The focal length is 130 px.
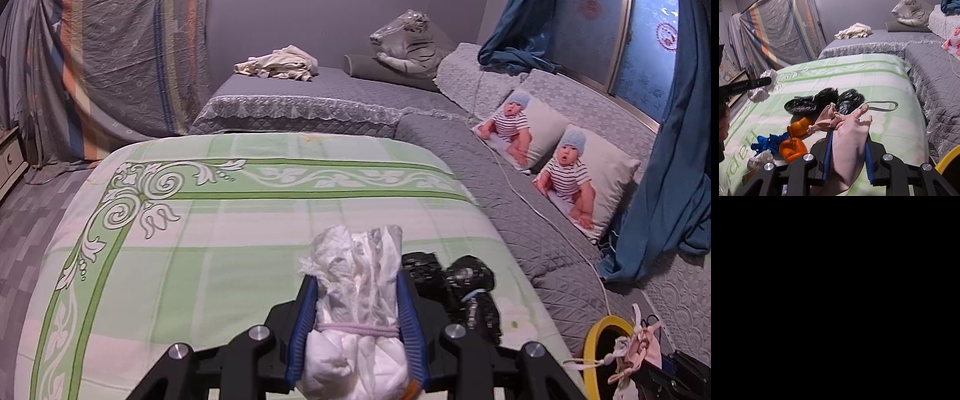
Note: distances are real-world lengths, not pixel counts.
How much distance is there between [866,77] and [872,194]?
0.360 metres

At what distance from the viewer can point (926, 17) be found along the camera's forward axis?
1392 mm

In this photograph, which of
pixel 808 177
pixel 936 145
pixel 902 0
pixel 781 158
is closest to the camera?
pixel 808 177

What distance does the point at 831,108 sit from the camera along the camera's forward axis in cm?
12.7

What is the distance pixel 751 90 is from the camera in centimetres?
24.3

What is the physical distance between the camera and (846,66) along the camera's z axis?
0.558 meters

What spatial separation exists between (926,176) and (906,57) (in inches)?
50.73

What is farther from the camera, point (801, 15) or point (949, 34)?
point (801, 15)

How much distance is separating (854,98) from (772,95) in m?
0.400

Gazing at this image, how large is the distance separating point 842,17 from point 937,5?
160.9 cm

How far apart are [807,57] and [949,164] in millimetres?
2117

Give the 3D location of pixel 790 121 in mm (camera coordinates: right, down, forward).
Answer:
(-143, 69, 362)

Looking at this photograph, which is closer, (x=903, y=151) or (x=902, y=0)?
(x=903, y=151)

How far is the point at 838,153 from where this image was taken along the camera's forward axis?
0.094m

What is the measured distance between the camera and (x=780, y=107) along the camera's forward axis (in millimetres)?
440

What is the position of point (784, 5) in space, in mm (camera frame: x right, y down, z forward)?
(-866, -1416, 1522)

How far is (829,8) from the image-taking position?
190.1cm

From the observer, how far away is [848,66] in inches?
21.62

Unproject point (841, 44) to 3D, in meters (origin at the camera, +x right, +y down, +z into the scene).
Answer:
(0.019, -0.618, 1.451)

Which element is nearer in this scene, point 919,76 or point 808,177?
point 808,177

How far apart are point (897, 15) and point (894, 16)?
191 mm

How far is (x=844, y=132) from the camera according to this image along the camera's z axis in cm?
10.4

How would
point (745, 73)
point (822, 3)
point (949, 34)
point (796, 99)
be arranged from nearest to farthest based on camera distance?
point (796, 99) < point (949, 34) < point (822, 3) < point (745, 73)
